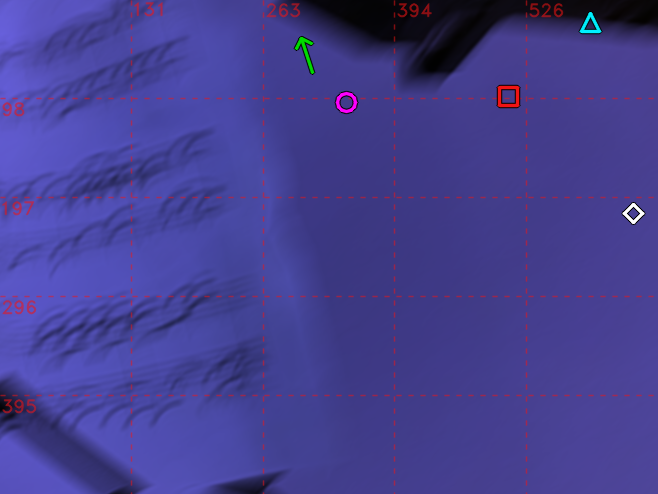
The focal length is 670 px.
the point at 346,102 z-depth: 0.469 metres
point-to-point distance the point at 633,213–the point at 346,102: 0.212 metres
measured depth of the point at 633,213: 0.387 metres
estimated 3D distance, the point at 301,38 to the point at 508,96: 0.162 metres
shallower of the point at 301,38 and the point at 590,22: the point at 590,22
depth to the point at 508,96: 0.415 metres
